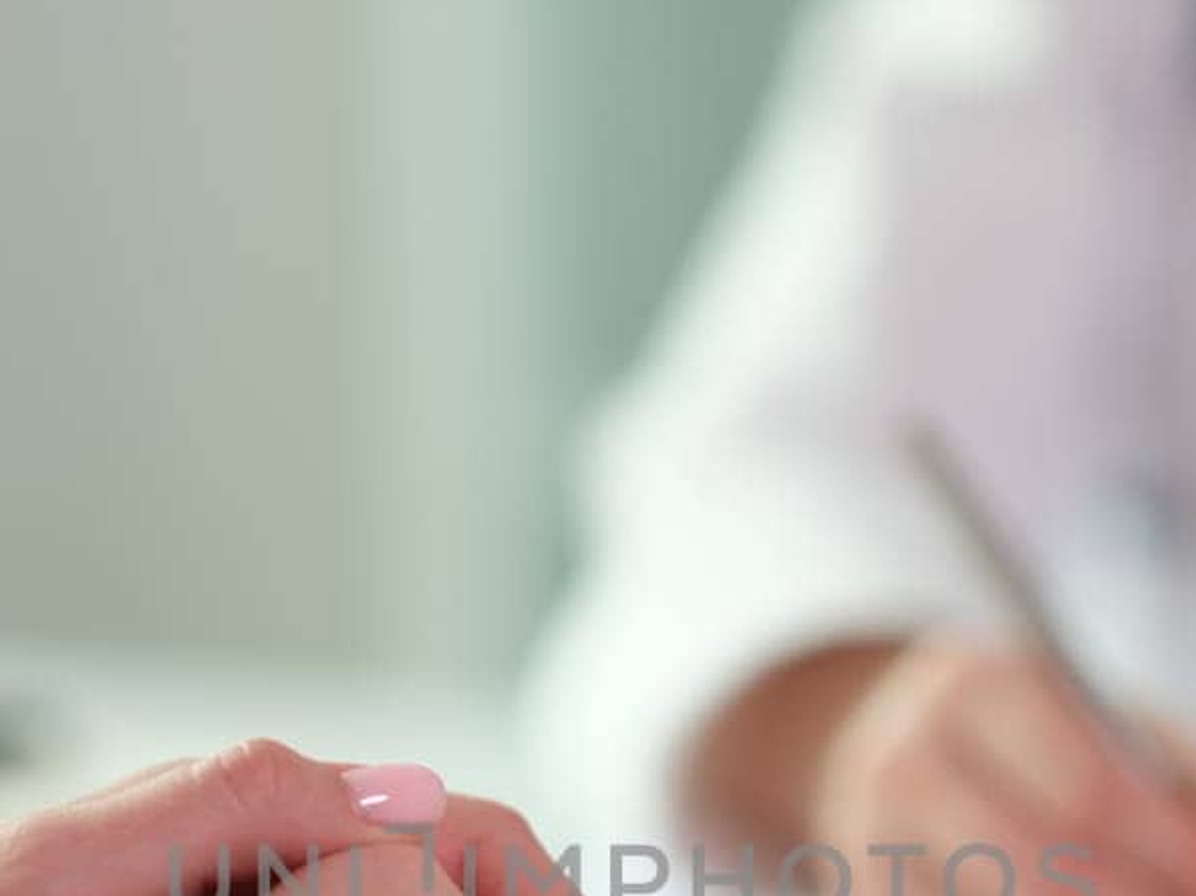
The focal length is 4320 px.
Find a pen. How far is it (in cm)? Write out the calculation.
Position in the image: (1037, 611)
Edge pixels: (907, 423), (1172, 796)
Size in pixels = √((1172 − 907)² + (796 − 423)²) = 458 px
Actual size ≈ 10.5 cm
Depth = focal length × actual size / size in pixels = 4320 × 10.5 / 458 = 99.0 cm
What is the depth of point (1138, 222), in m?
1.34
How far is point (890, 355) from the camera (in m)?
1.29
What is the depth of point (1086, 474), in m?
1.36
